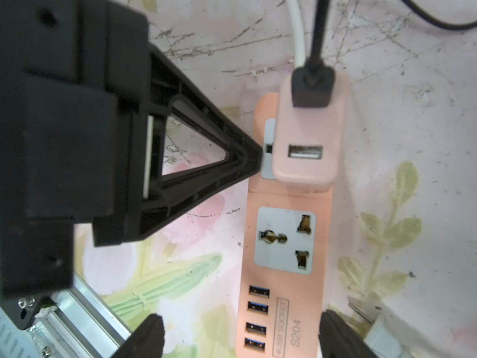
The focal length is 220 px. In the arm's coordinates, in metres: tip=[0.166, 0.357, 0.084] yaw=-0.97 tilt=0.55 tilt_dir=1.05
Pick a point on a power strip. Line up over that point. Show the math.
Power strip: pixel (282, 312)
Spot straight below the gripper: (258, 286)
Gap right in the picture ≈ 0.015 m
Gap up in the picture ≈ -0.013 m
Picture right, in the arm's axes = (cos(yaw), sin(yaw)) = (cos(-0.97), sin(-0.97)) = (0.565, -0.825)
Picture up, in the arm's axes = (-sin(yaw), cos(yaw)) = (0.825, 0.565)
Move = gap right × picture right + gap up × picture up = 0.015 × (0.565, -0.825) + (-0.013) × (0.825, 0.565) = (-0.002, -0.020) m
Target = tip + move = (0.166, 0.357) + (-0.002, -0.020) = (0.164, 0.337) m
Distance to move = √((-0.002)² + (-0.020)²) = 0.02010 m
Lined up before moving (within 0.02 m)? 0.02010 ≥ 0.02, so no
